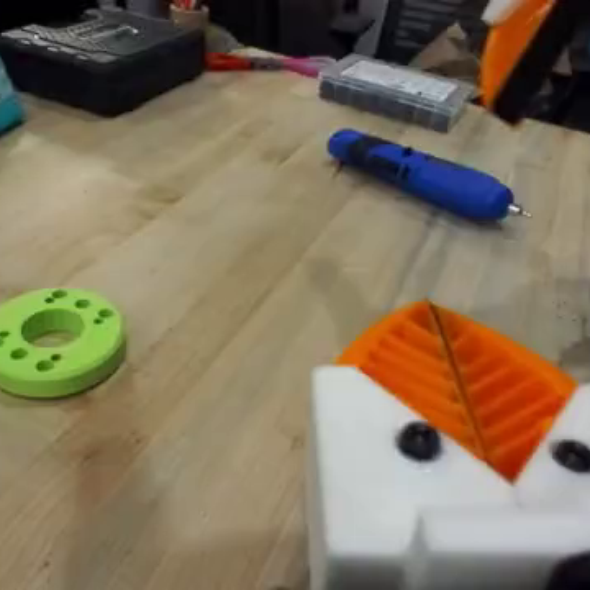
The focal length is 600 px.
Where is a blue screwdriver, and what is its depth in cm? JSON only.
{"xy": [422, 172], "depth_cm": 60.3}
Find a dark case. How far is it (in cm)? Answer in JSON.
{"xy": [100, 61], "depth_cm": 67.1}
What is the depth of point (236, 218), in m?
0.553
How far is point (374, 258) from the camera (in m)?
0.528
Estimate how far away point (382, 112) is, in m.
0.808
